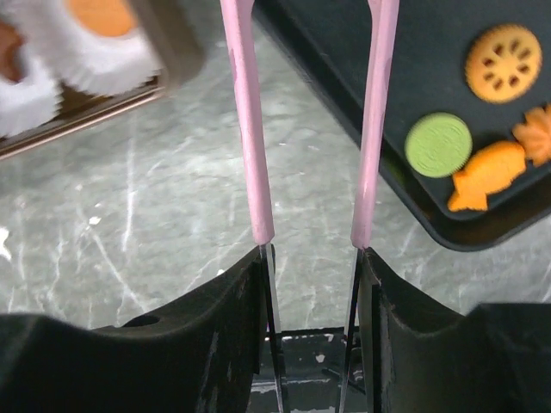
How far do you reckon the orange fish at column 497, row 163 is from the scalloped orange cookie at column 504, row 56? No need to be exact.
Close to 0.07 metres.
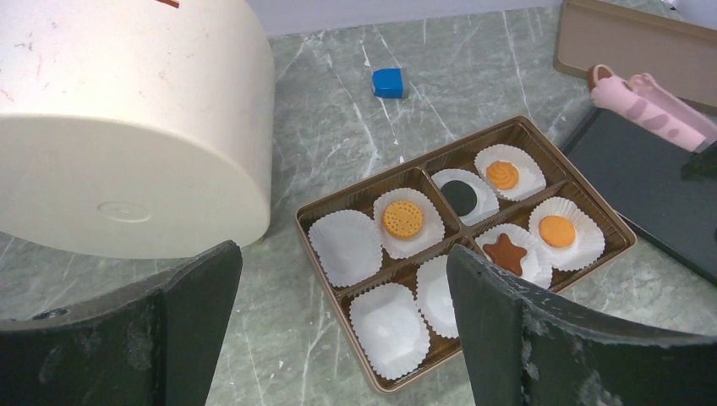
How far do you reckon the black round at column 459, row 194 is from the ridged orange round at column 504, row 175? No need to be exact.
Close to 0.07 metres.
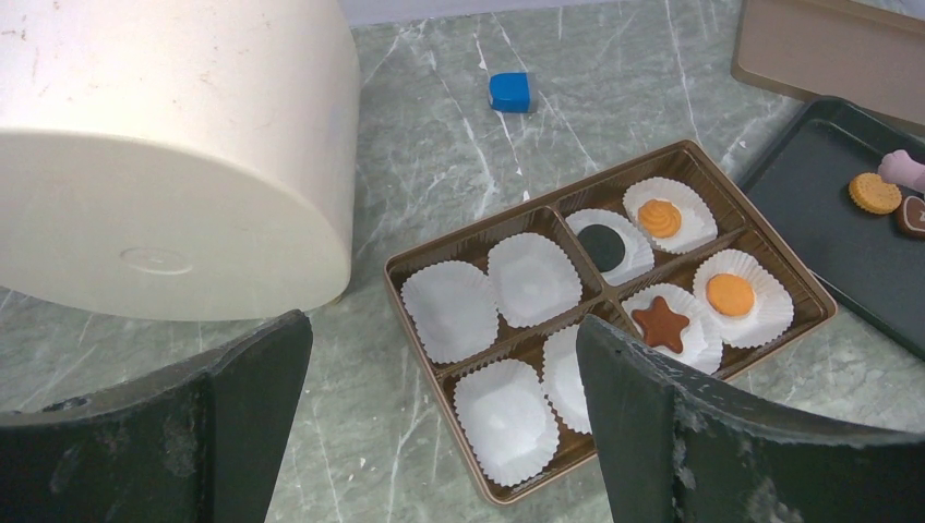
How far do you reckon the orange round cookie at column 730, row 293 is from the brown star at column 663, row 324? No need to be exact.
Close to 0.08 metres.
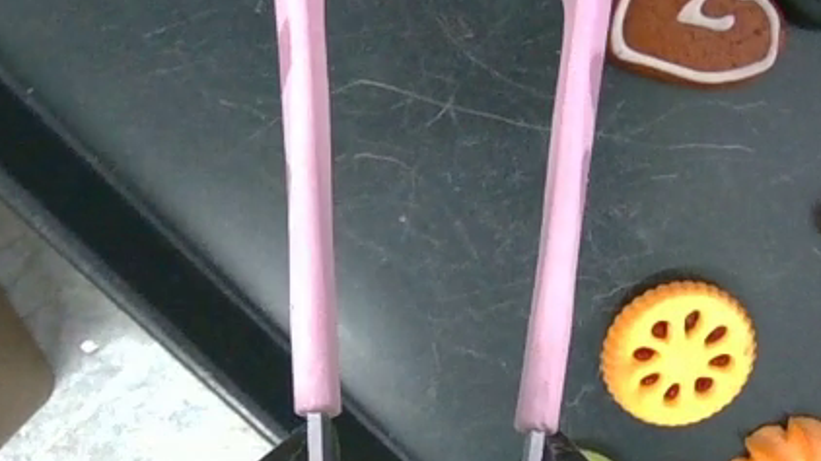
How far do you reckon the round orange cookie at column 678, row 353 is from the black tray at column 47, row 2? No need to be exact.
Close to 0.19 metres.
